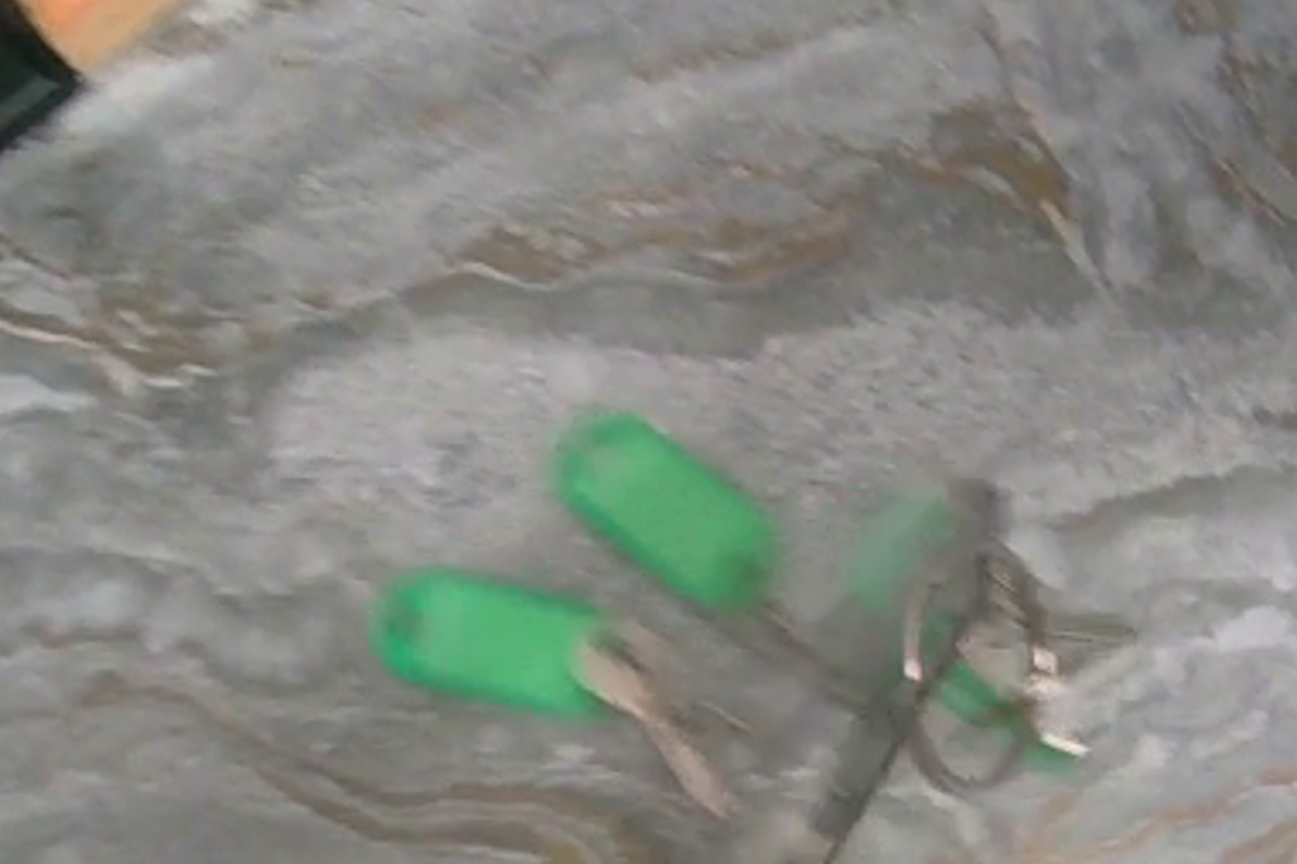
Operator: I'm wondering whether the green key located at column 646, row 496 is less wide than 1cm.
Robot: no
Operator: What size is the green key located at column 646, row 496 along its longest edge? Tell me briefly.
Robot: Maybe 5.0cm.
